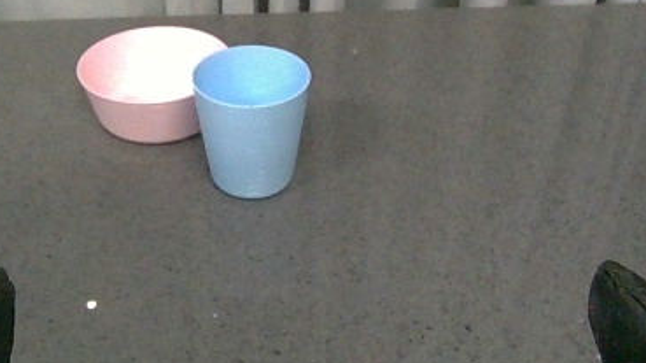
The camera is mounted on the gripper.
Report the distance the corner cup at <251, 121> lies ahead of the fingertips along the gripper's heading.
about 29.6 centimetres
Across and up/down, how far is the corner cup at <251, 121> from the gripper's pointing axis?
0.3 centimetres left and 14.1 centimetres down
